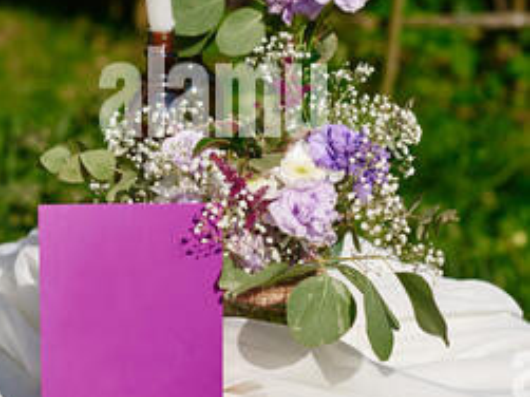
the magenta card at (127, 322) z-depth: 1.31 m
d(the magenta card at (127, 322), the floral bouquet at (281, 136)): 0.20 m
